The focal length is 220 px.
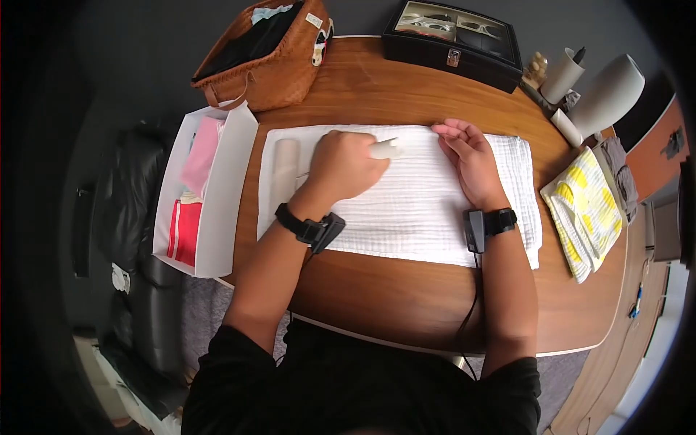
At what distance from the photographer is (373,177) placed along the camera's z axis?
29.7cm

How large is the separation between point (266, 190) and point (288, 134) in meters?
0.129

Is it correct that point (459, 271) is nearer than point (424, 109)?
Yes

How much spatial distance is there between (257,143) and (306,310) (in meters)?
0.392

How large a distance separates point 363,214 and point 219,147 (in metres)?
0.318

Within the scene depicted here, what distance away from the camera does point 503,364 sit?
0.727 ft

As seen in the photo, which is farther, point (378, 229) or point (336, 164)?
point (378, 229)

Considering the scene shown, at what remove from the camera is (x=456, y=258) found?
13.63 inches

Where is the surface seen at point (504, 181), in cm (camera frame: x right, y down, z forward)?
(28.0, -5.8, 34.7)

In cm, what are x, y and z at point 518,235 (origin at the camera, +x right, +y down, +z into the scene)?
(25.6, 3.7, 28.1)

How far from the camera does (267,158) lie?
424 millimetres

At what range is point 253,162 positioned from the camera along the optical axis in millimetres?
469

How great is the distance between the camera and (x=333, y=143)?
286 millimetres

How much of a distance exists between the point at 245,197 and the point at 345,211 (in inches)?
9.52

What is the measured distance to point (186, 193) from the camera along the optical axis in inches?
16.68

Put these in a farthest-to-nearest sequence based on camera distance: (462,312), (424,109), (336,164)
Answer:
(424,109) > (462,312) > (336,164)

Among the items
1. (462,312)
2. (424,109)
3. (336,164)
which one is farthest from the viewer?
(424,109)

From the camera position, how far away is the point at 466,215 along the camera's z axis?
0.304m

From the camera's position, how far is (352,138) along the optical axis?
0.922ft

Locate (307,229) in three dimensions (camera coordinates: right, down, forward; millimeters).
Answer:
(-66, 24, 301)

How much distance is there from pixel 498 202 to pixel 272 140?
442mm

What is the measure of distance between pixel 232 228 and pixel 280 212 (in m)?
0.204
